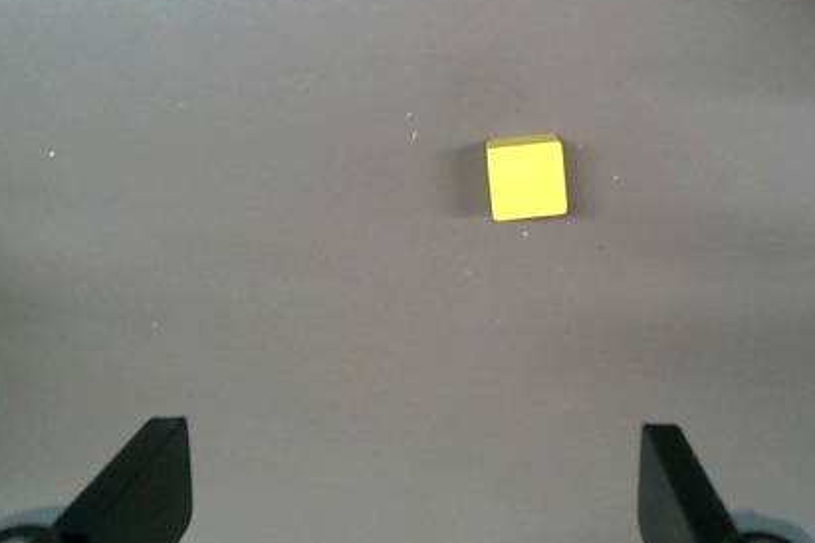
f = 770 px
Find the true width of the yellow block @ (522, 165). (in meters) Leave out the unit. 0.049
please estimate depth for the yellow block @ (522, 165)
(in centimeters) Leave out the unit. 50.4
